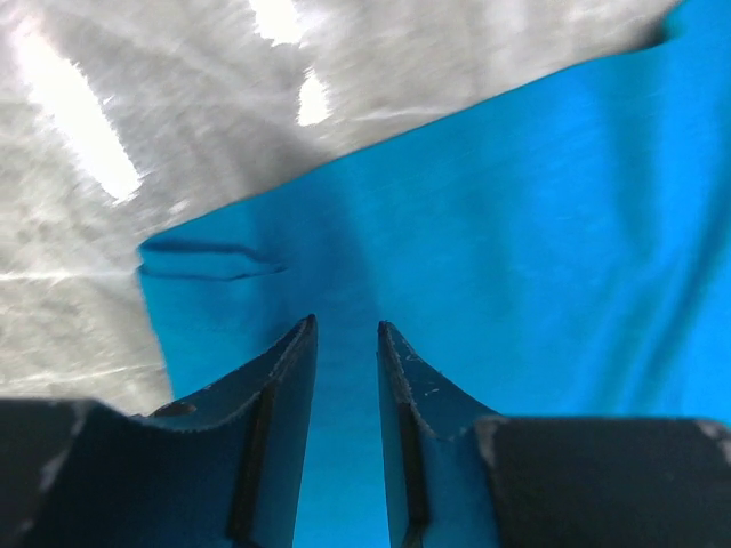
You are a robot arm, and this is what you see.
Prompt: From where the camera sits, does point (54, 282) lie nearer than point (672, 183)?
Response: Yes

Prompt: Can you tell if point (395, 379) is closer to the camera than point (591, 25)?
Response: Yes

Prompt: Point (337, 70) is less than 7.5 centimeters from camera, true?
Response: No

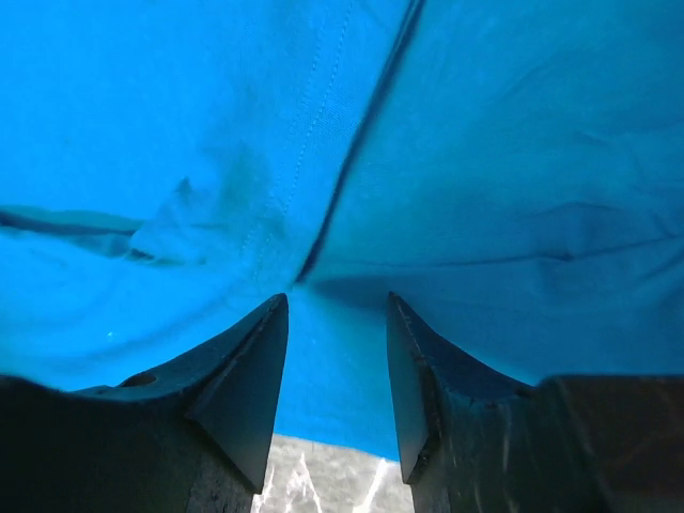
Prompt: From where the camera sits, does point (663, 308) lie nearer than point (636, 32)?
Response: No

Prompt: Can you tell if point (399, 121) is closer to the camera than point (405, 294)?
Response: Yes

Prompt: Point (341, 218) is less than 8 centimeters from camera, true?
Response: No

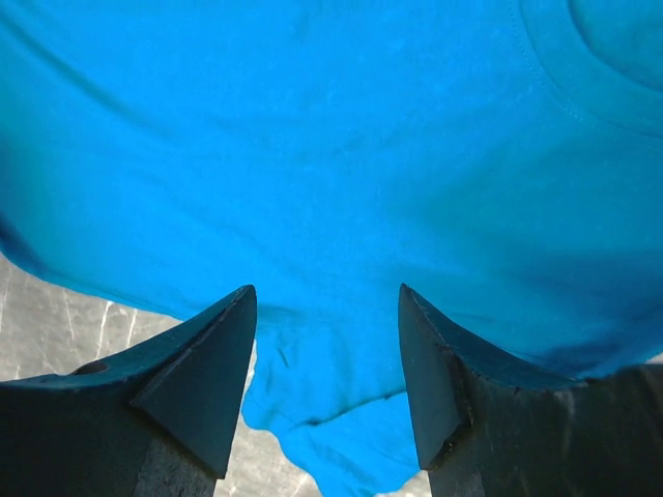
Prompt: From where the camera sits, does point (206, 109) lie nearer than point (10, 315)?
Response: Yes

Prompt: Can you tell if point (552, 18) is closer to the camera than point (372, 271)?
Response: Yes

Prompt: Point (41, 241) is less than 20 centimeters from camera, true?
Response: No

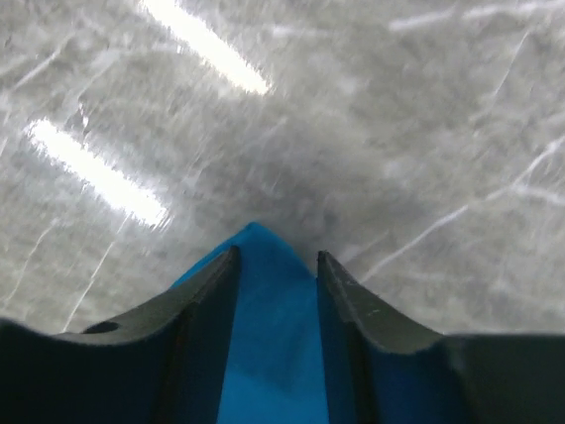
Prompt: From where the camera sits, does point (194, 354) lie nearer than point (254, 209)?
Response: Yes

Prompt: Can you tell if point (303, 359) is closer to the camera than point (180, 388)?
Response: No

Prompt: Point (348, 164) is less than 30 centimeters from camera, true?
Response: Yes

